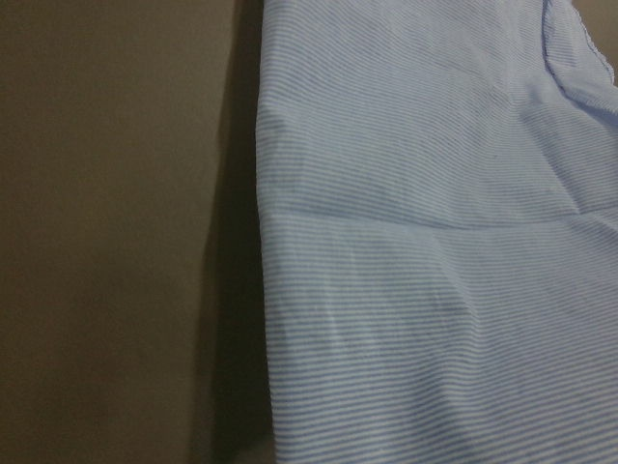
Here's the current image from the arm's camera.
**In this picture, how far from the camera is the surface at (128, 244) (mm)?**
170

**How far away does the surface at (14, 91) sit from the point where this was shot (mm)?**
154

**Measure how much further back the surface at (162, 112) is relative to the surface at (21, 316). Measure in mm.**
36

